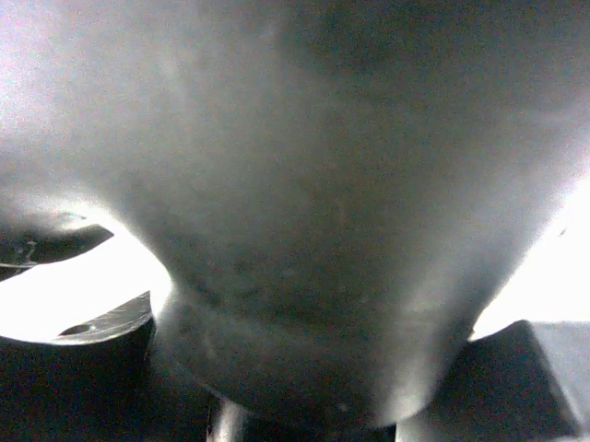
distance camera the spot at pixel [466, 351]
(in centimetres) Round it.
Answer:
3 centimetres
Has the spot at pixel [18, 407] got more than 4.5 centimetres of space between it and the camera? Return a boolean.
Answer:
false
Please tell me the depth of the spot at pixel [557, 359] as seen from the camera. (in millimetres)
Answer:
32 millimetres
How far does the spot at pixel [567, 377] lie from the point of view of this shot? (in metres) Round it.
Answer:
0.03 metres
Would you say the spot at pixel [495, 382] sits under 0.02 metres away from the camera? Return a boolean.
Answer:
false
